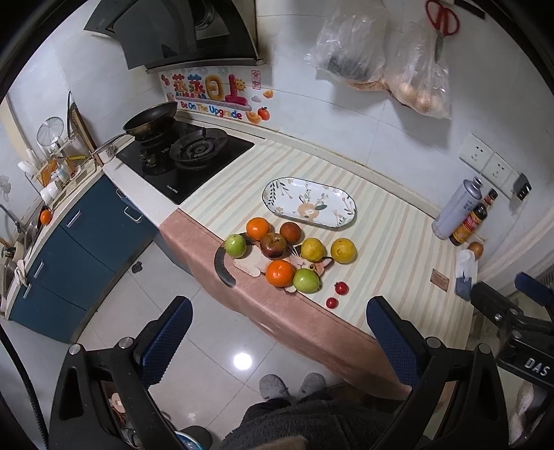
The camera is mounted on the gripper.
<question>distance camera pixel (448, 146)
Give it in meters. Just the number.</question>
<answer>0.426</answer>
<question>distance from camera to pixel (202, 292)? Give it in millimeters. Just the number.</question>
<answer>1286</answer>
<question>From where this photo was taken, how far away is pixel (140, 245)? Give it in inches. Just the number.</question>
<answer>54.1</answer>
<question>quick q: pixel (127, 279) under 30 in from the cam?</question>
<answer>No.</answer>
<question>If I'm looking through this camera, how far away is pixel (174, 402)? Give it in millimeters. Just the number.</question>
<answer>872</answer>
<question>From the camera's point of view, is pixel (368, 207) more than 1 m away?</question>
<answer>No.</answer>
